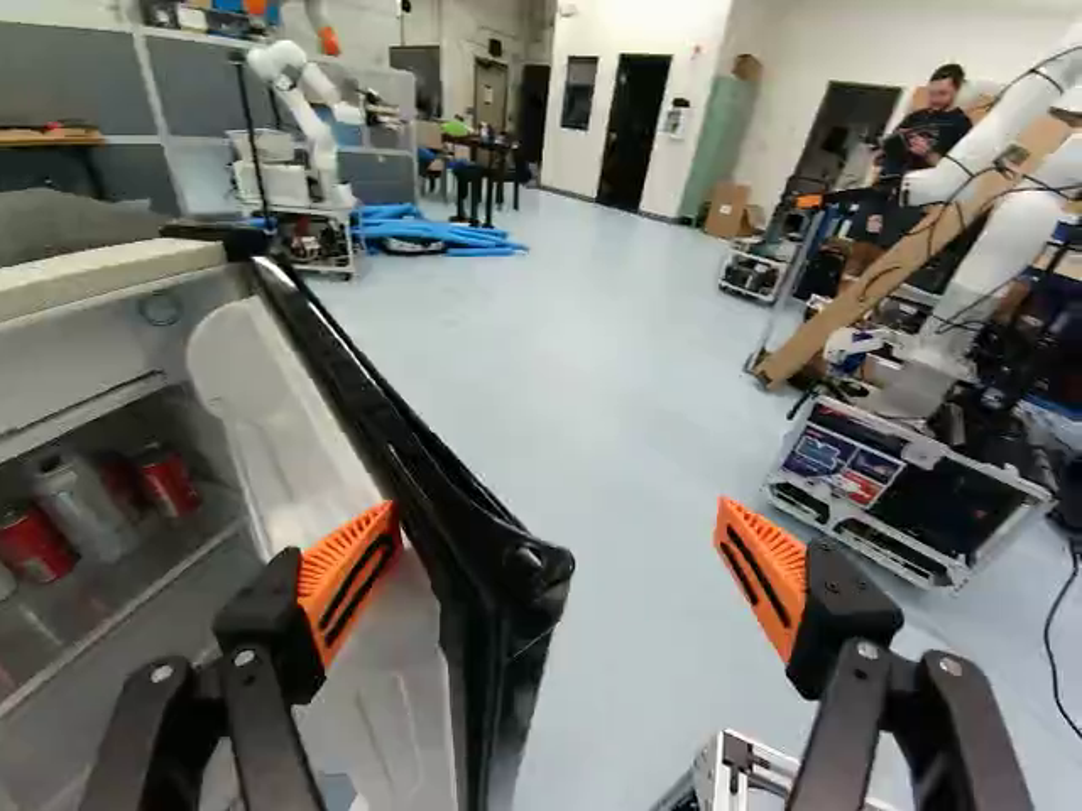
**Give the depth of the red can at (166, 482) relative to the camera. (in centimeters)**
55.0 cm

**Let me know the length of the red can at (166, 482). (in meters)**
0.107 m

